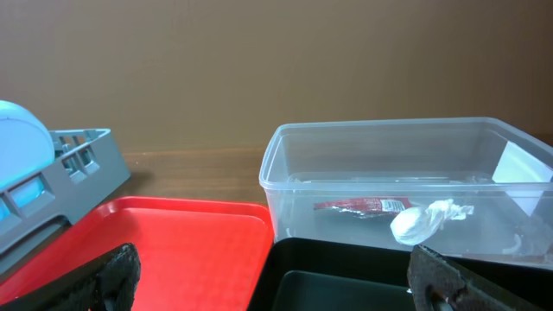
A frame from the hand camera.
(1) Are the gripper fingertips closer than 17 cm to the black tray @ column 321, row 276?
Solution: No
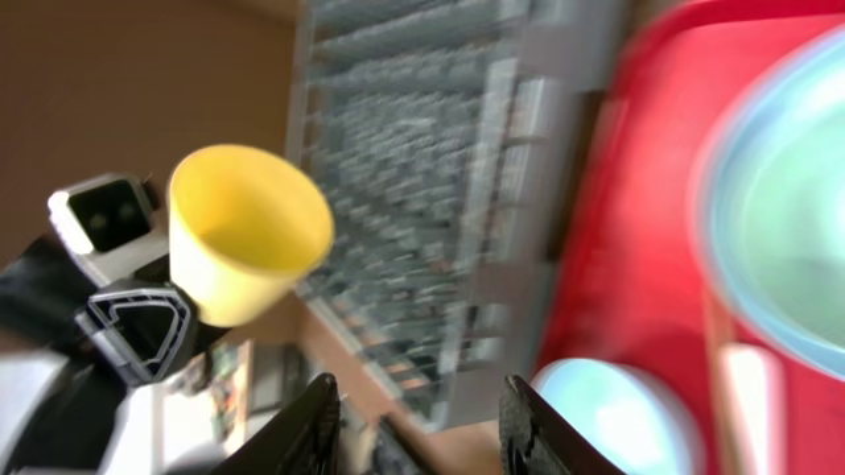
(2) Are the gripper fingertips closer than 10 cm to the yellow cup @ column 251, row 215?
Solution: No
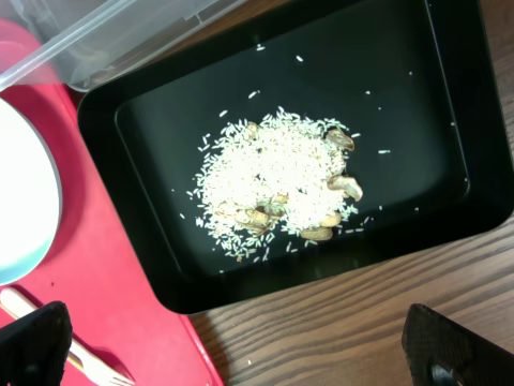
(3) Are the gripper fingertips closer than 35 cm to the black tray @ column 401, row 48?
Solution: Yes
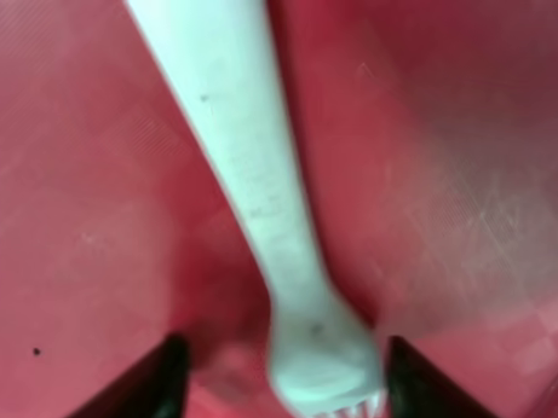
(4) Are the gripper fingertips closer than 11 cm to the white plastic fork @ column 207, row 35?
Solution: Yes
